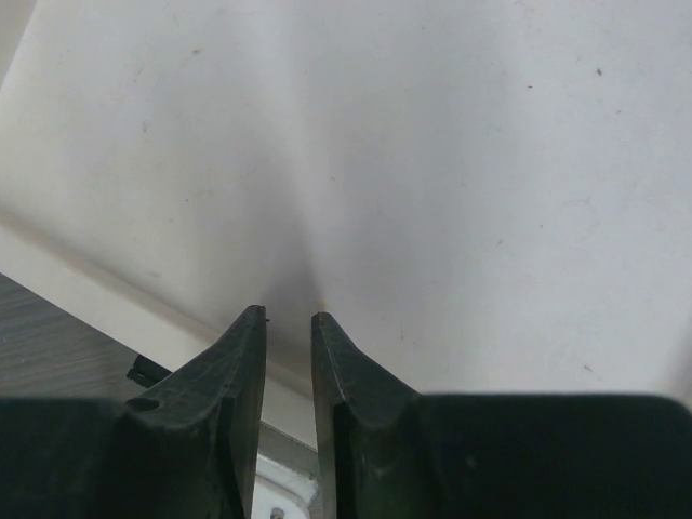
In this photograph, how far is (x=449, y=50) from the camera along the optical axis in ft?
0.469

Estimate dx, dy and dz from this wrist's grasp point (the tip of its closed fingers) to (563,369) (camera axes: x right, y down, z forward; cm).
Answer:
(8.5, 1.4, 0.1)

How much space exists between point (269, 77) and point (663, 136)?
0.117 m

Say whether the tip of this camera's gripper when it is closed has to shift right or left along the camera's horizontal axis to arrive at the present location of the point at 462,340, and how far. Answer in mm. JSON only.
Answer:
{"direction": "right", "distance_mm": 55}

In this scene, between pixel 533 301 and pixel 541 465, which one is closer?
pixel 541 465

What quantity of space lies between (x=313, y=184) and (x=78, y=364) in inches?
13.95

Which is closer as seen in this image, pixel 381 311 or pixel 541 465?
pixel 541 465

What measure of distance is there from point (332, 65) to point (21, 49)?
0.336 feet

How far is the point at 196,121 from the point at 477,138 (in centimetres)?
8.7

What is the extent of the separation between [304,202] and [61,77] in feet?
0.295

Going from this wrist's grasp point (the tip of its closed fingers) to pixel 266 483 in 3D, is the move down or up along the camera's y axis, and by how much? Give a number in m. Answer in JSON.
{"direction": "down", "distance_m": 0.066}

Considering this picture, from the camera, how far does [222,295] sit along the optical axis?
14.7 centimetres

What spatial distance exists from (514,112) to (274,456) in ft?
0.476

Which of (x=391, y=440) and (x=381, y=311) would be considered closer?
(x=391, y=440)

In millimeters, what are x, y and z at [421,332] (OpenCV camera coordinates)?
(23, 23, 148)

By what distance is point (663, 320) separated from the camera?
0.149 m

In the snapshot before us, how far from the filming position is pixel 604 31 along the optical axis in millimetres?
143

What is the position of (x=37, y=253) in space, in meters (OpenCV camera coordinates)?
(-0.098, -0.002, 0.138)

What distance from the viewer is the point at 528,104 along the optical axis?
0.144 meters

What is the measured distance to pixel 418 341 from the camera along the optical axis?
148 mm

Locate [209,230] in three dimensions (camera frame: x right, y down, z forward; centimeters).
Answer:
(-4.4, -0.9, 14.6)

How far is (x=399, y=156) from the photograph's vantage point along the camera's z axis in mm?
145

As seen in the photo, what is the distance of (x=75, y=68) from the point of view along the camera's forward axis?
14.3cm

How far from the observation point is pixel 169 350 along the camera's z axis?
141 mm

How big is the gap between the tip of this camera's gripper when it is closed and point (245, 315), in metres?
0.017
